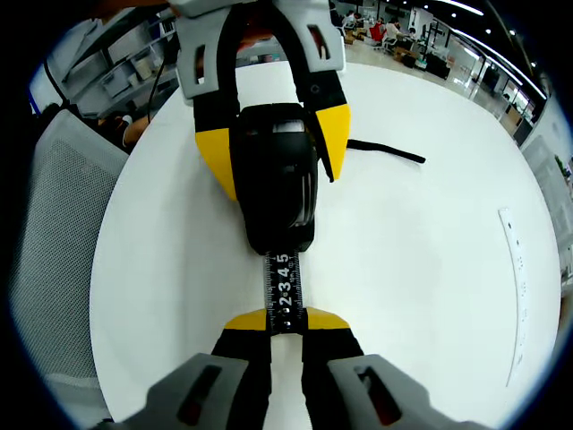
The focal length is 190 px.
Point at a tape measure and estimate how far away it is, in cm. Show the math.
Position in the image: (283, 290)
Edges: (265, 294), (301, 291)
Span in the image = sqrt((301 - 265)**2 + (294 - 291)**2) = 36 px
Physical span ~ 2.3 cm
Distance from the camera = focal length * physical span / span in the image = 190 * 2.3 / 36 = 12.1 cm
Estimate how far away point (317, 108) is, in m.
0.090
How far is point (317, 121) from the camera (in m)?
0.094
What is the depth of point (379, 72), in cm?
31.6
